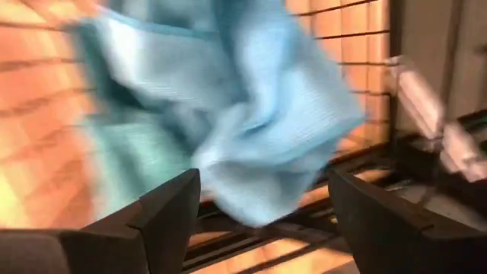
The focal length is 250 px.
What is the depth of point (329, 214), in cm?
26.0
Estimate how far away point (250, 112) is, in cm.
15.6
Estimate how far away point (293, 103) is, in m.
0.149
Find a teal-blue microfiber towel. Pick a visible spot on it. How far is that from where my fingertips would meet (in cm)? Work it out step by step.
Where the fingertips would meet: at (268, 182), depth: about 11.0 cm
Teal-blue microfiber towel: at (218, 64), depth: about 16.1 cm
Forward = object depth - fingertip depth = 16.1 - 11.0 = 5.1 cm
Right of the fingertips: about -2.7 cm
Down from the fingertips: about -6.8 cm
Distance = sqrt(forward^2 + right^2 + down^2) = sqrt(5.1^2 + (-2.7)^2 + (-6.8)^2) = 8.9 cm
